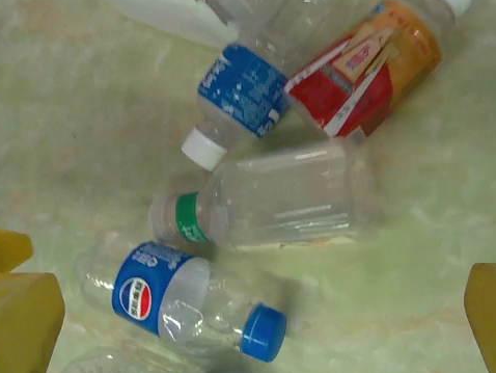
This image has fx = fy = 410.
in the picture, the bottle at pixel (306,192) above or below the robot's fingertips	above
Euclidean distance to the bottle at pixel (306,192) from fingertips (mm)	146
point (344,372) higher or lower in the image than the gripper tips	lower
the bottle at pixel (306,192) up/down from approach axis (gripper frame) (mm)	59 down
